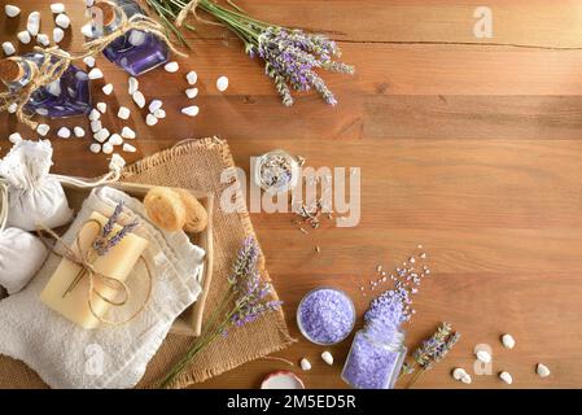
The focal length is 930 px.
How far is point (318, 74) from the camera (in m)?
0.856
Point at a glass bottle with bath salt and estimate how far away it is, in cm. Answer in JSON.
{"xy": [375, 359], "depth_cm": 82.0}
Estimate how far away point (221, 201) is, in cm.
85.3
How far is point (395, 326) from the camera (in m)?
0.838
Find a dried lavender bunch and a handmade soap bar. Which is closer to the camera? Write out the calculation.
Dried lavender bunch: at (232, 306), depth ≈ 84.8 cm
Handmade soap bar: at (101, 266), depth ≈ 75.8 cm
Depths: 75.8 < 84.8
Closer: handmade soap bar
